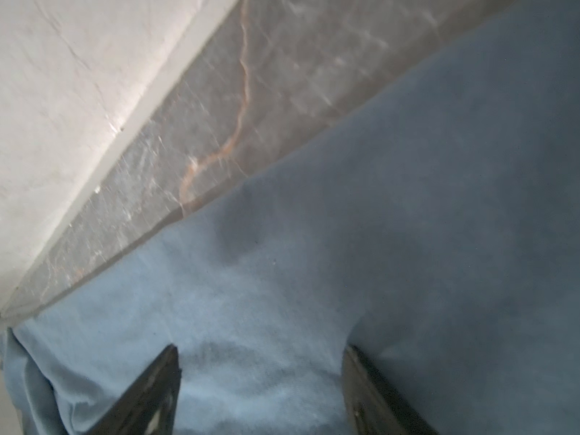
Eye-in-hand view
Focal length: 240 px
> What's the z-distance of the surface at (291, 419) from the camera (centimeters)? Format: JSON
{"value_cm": 11.3}
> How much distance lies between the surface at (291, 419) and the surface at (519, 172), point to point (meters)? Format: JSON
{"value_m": 0.122}
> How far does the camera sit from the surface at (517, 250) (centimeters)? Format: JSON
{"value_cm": 7.4}
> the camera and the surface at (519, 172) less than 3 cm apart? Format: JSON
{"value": false}
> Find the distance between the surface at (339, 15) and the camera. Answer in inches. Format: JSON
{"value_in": 3.5}
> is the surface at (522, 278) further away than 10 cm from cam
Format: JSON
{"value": false}
